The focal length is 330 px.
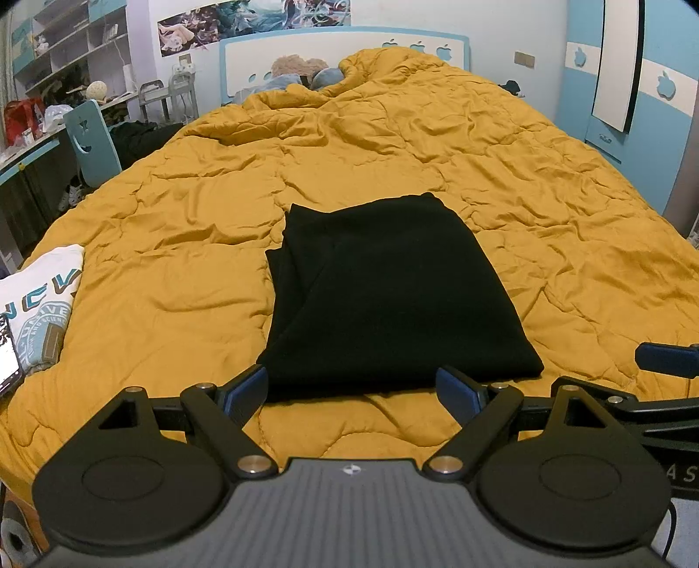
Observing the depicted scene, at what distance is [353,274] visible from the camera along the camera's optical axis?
1.094ft

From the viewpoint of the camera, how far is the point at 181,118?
1.608 metres

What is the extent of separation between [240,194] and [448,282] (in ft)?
1.445

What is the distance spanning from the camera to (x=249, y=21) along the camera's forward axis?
1.406 m

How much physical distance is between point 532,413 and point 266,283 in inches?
13.62

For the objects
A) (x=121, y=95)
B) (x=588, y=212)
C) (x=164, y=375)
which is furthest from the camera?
(x=121, y=95)

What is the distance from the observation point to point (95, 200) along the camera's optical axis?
560 mm

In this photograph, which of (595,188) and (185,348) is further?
(595,188)

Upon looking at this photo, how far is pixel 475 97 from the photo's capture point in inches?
32.48

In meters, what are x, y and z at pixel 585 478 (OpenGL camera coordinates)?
(0.047, -0.037, -0.045)

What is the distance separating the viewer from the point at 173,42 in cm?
140.1

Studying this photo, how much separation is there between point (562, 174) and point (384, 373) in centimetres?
63.7

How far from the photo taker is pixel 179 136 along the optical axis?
36.32 inches

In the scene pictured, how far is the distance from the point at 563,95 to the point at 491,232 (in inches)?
89.37

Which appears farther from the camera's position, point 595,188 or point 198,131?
point 198,131

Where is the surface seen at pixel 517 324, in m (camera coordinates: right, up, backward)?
(0.167, -0.032, -0.298)

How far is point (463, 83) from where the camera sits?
898 millimetres

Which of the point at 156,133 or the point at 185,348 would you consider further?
the point at 156,133

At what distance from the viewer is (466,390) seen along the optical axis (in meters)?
0.111

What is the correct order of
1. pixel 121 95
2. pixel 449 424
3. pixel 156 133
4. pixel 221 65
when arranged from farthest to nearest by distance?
pixel 221 65 → pixel 121 95 → pixel 156 133 → pixel 449 424

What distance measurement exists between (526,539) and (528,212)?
611 mm

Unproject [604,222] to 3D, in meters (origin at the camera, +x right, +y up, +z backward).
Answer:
(0.448, 0.125, -0.440)

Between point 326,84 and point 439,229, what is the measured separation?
43.97 inches
